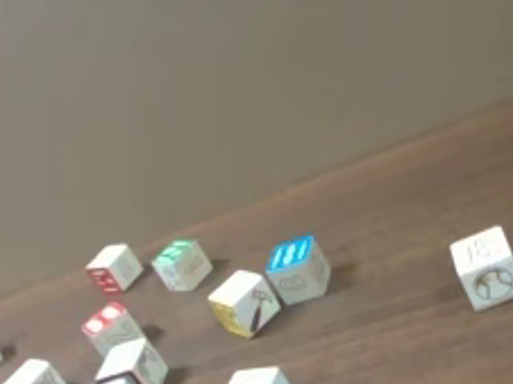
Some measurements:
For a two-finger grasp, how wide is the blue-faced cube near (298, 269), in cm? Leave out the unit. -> 4
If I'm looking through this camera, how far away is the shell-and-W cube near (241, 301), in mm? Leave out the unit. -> 471
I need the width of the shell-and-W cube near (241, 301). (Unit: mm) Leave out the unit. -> 40
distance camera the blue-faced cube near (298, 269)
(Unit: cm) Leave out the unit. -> 47
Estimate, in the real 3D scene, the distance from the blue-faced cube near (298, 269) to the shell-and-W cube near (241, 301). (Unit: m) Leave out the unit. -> 0.04
